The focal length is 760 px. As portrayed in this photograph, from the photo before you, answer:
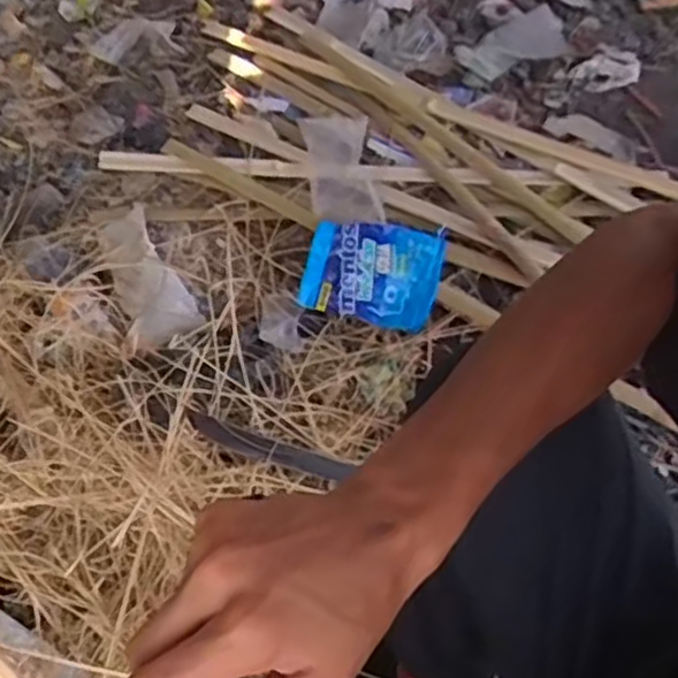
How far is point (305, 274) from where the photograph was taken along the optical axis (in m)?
1.13

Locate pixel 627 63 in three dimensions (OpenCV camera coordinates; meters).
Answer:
(0.465, -0.444, 1.368)

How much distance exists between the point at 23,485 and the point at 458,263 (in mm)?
686

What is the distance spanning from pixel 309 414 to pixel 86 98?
76.6 cm

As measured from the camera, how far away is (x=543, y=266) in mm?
1147

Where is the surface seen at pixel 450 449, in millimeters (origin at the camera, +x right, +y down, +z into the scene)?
(51, 53, 362)

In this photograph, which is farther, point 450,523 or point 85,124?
point 85,124

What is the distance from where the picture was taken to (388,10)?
4.793 feet

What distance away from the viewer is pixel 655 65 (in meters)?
1.38

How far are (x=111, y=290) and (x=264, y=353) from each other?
25.6 cm

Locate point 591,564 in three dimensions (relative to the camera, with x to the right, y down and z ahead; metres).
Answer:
(0.158, 0.144, 0.494)

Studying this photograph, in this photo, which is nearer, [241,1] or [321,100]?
[321,100]

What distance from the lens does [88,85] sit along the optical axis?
1.39 metres

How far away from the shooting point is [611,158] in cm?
127.2

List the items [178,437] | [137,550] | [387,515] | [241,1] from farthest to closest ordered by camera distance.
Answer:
[241,1], [178,437], [137,550], [387,515]

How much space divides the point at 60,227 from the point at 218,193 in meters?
0.25

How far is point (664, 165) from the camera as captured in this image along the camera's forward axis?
4.177ft

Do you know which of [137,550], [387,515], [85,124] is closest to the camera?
[387,515]

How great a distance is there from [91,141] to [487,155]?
653 mm

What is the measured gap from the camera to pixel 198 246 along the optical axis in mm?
1155

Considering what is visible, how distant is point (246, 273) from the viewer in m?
1.12

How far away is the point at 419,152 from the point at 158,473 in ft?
2.32

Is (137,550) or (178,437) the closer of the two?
(137,550)
